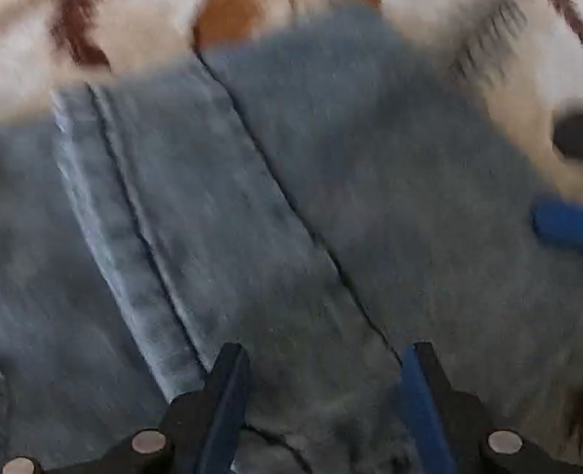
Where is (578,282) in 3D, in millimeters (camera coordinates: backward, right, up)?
(-146, 108, -17)

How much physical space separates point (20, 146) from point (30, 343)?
0.060 metres

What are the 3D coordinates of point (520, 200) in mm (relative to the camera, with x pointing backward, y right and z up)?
(-144, 80, 13)

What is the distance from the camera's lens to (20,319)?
3.91 inches

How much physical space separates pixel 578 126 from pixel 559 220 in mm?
38

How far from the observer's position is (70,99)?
113mm

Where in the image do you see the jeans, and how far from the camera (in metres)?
(199, 189), 0.114 metres

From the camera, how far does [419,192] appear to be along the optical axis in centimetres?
13.5

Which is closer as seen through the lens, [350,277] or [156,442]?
[156,442]

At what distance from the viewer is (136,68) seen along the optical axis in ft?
0.565

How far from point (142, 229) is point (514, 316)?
0.357 ft

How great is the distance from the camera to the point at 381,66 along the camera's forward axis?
15.2 centimetres

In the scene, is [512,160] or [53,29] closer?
[512,160]

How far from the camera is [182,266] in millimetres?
105

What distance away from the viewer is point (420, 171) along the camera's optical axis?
139 millimetres

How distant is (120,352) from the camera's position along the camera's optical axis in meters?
0.101

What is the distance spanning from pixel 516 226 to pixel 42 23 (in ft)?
0.731

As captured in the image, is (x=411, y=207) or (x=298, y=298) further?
(x=411, y=207)
